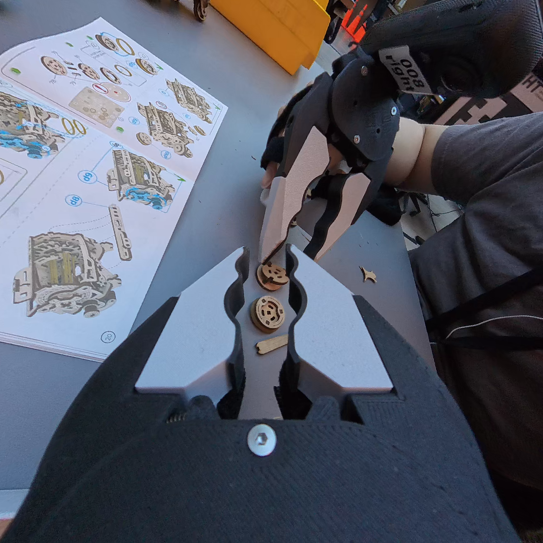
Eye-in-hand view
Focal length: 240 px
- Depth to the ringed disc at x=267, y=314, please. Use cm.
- 19.1 centimetres
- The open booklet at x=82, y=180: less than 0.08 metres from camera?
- no
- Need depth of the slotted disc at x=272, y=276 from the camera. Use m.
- 0.200 metres
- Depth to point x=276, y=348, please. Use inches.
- 7.1 inches
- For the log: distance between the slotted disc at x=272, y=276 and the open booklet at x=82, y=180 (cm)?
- 14.5 centimetres
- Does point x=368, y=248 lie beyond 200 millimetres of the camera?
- yes
